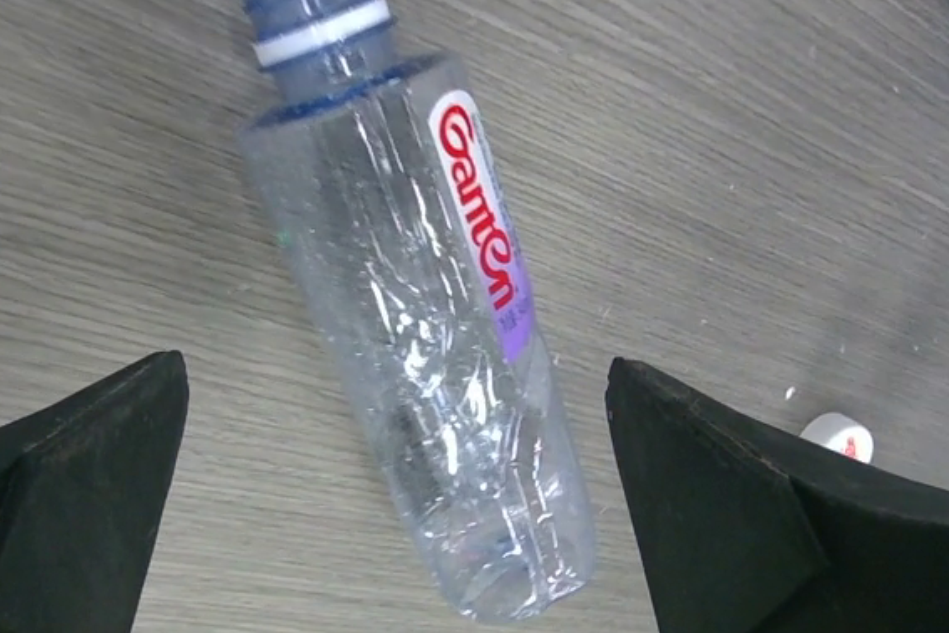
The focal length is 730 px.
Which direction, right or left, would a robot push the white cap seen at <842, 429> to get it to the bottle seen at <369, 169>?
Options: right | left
left
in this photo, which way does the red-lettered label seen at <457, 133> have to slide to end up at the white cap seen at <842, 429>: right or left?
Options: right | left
right
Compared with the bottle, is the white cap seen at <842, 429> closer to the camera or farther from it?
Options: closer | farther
farther
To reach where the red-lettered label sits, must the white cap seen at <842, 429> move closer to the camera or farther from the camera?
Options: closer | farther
closer
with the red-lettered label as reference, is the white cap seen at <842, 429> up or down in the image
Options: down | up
down
